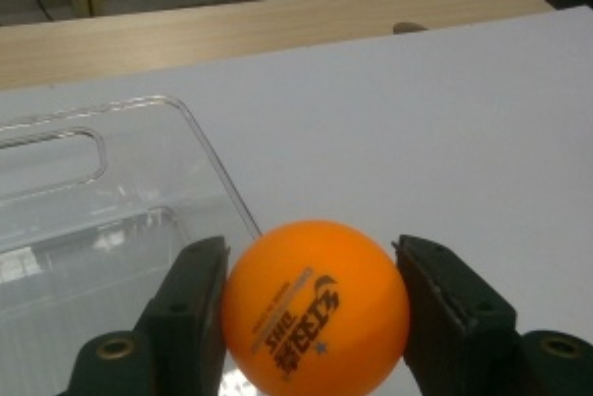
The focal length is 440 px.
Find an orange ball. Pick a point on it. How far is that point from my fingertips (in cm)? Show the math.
Where the fingertips would meet: at (307, 274), depth ≈ 11.4 cm
Orange ball: at (314, 309), depth ≈ 8.0 cm
Forward = object depth - fingertip depth = 8.0 - 11.4 = -3.4 cm
Right of the fingertips ≈ -0.1 cm
Down from the fingertips ≈ 0.4 cm
Straight-line distance = sqrt(forward^2 + right^2 + down^2) = sqrt((-3.4)^2 + (-0.1)^2 + 0.4^2) = 3.4 cm
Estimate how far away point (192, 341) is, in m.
0.072
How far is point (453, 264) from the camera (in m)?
0.085
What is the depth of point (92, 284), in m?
0.220
